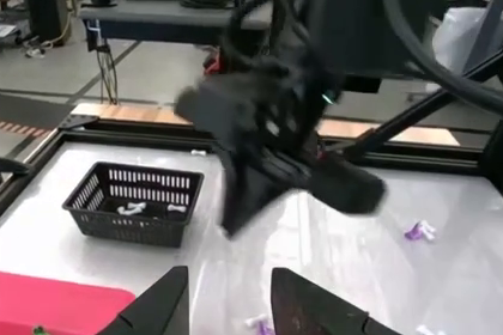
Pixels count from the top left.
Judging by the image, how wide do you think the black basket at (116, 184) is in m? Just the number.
0.160

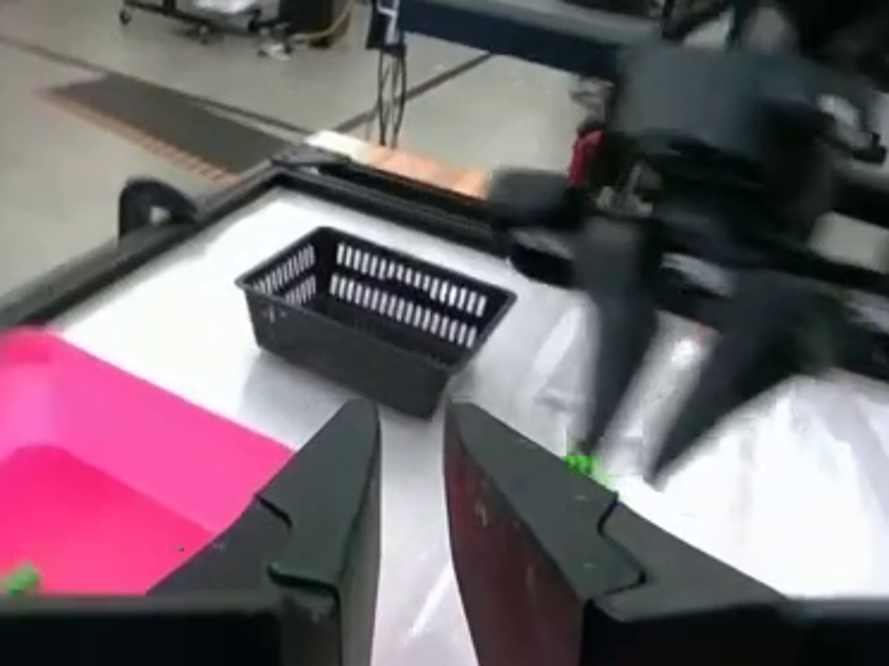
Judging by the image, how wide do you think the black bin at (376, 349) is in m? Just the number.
0.163

